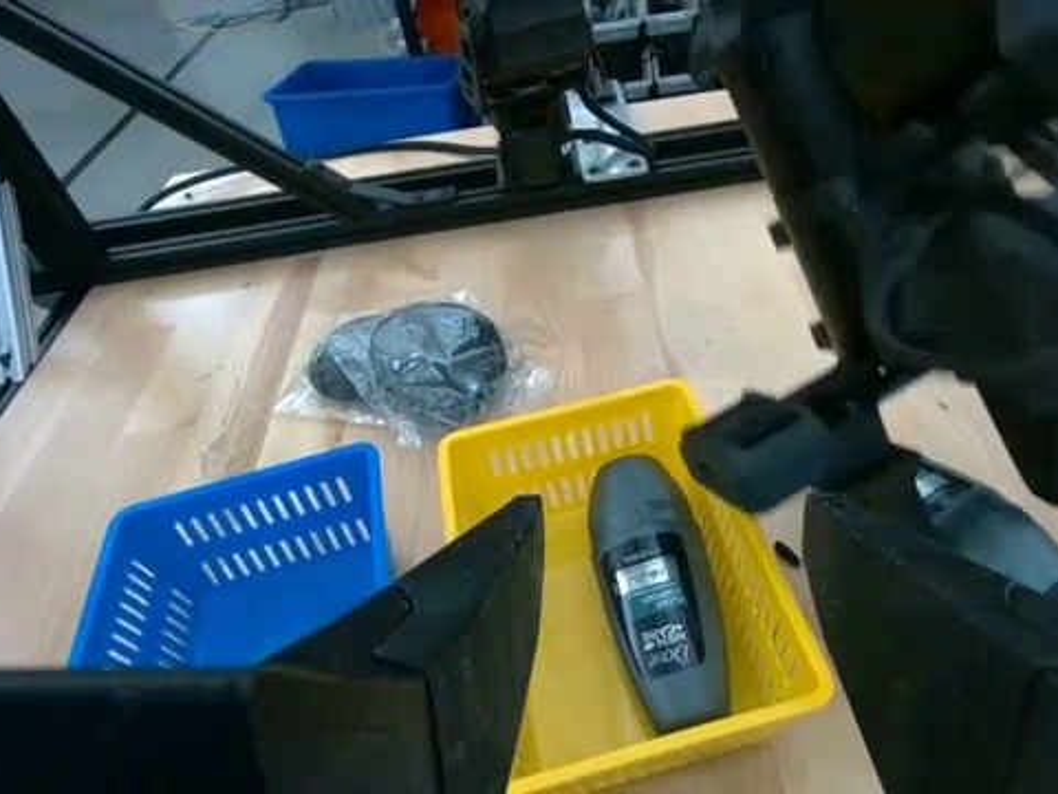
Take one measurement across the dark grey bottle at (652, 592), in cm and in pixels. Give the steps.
Actual size: about 4.1 cm
Edge pixels: (606, 605), (711, 576)
Apparent size = sqrt((711 - 606)^2 + (605 - 576)^2) = 109 px
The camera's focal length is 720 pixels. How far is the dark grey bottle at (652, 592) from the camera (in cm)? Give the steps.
Distance from the camera = focal length * actual size / apparent size = 720 * 4.1 / 109 = 27.1 cm
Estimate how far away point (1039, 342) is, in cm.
17.9
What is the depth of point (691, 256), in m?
0.491
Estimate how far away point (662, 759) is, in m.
0.226
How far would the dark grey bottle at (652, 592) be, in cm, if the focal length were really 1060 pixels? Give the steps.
Distance from the camera = focal length * actual size / apparent size = 1060 * 4.1 / 109 = 39.9 cm
